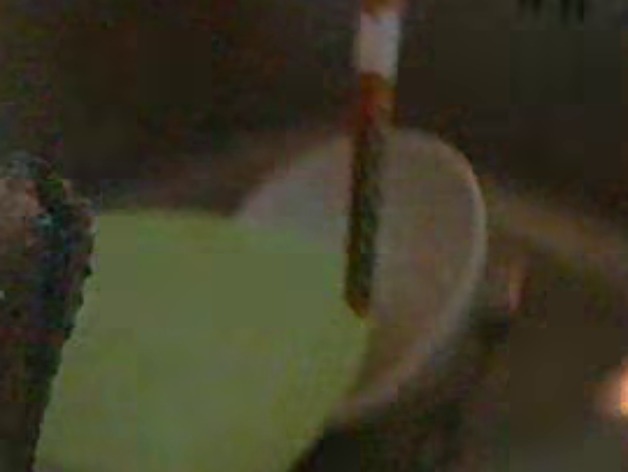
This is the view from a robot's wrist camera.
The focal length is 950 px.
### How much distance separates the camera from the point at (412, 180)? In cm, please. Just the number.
47.1

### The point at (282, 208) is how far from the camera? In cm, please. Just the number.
49.7

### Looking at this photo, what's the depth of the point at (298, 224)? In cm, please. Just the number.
49.2

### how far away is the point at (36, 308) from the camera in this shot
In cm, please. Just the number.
8.6

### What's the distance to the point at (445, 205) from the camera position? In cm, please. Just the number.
45.2

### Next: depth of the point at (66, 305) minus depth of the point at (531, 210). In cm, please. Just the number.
-50.6

